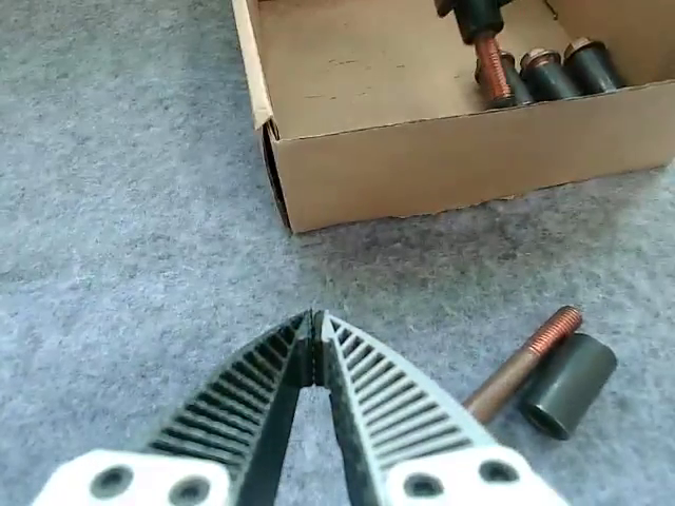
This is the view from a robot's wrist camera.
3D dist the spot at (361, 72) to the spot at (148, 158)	0.12 meters
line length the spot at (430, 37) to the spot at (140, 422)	0.24 meters
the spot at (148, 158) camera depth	0.24 meters
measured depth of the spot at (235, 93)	0.26 meters
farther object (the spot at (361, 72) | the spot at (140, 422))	the spot at (361, 72)
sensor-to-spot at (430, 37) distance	0.27 meters
